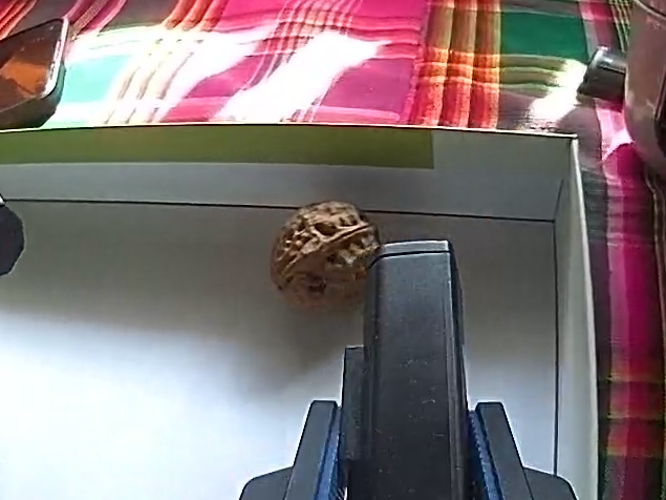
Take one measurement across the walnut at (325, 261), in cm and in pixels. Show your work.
Actual size ≈ 2.6 cm
Opposite edges: (325, 202), (325, 304)
Size in the image = 304 - 202 = 102 px
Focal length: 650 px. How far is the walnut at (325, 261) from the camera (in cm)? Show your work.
Distance from the camera = focal length * actual size / size in the image = 650 * 2.6 / 102 = 16.6 cm
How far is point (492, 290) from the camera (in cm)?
17.4
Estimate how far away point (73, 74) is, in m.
0.258
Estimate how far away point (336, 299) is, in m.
0.162
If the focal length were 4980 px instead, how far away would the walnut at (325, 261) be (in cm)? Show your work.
Distance from the camera = focal length * actual size / size in the image = 4980 * 2.6 / 102 = 126.9 cm
